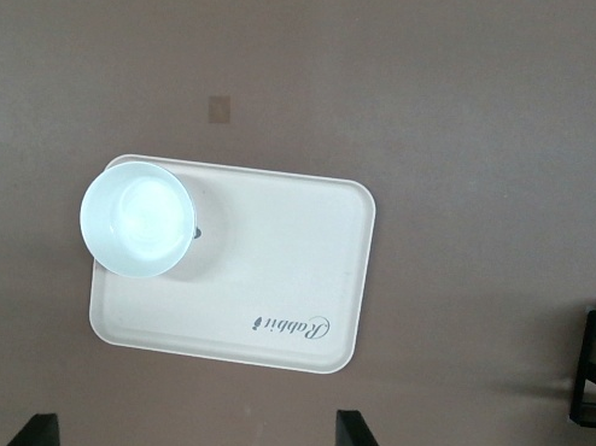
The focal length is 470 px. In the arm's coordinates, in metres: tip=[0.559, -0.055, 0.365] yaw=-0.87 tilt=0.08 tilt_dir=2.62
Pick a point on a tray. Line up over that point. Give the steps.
Tray: pixel (264, 292)
Where the gripper would land: (245, 261)
Gap right in the image ≈ 0.022 m
Gap up in the image ≈ -0.036 m
Image right, in the arm's axes = (cos(yaw), sin(yaw)) = (cos(-0.87), sin(-0.87)) = (0.645, -0.764)
Image up, in the arm's axes = (-sin(yaw), cos(yaw)) = (0.764, 0.645)
Move = gap right × image right + gap up × image up = 0.022 × (0.645, -0.764) + (-0.036) × (0.764, 0.645) = (-0.013, -0.040) m
Target = tip + move = (0.559, -0.055) + (-0.013, -0.040) = (0.546, -0.095) m
Distance to move = √((-0.013)² + (-0.040)²) = 0.042 m
Lined up to begin with (within 0.02 m)? 0.042 ≥ 0.02, so no
